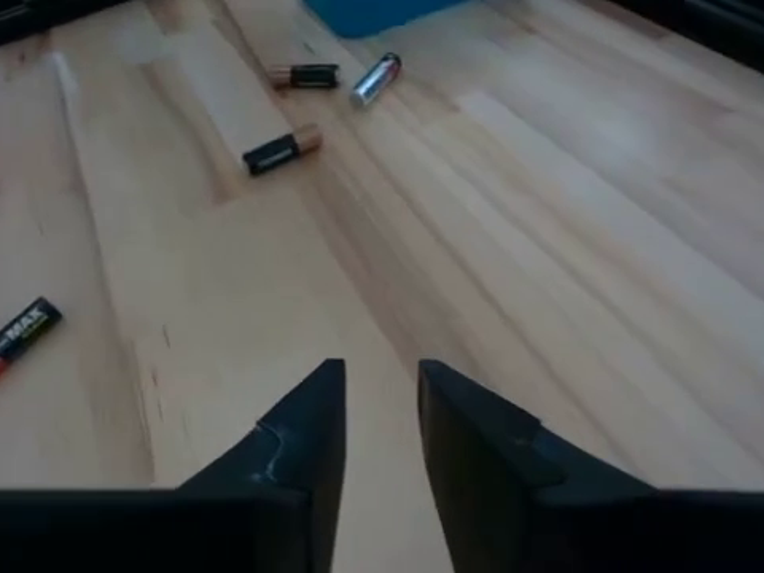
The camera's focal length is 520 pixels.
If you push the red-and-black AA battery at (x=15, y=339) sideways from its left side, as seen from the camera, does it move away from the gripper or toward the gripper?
toward the gripper
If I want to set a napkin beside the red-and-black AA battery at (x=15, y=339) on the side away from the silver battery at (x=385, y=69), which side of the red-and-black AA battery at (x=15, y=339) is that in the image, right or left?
left
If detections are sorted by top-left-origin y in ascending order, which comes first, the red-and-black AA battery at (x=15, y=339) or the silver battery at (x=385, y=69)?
the silver battery
